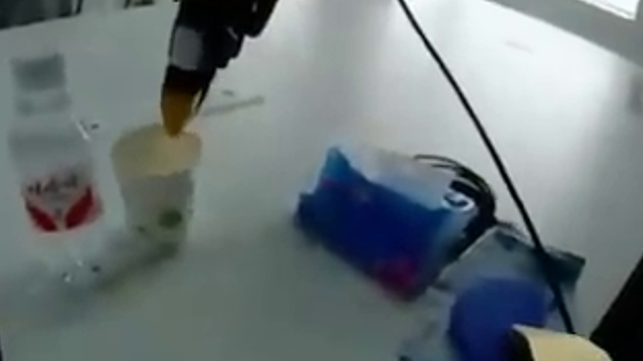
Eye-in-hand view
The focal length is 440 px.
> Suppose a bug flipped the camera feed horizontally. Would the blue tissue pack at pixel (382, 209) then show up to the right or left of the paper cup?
left
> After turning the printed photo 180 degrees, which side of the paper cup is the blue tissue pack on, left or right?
left
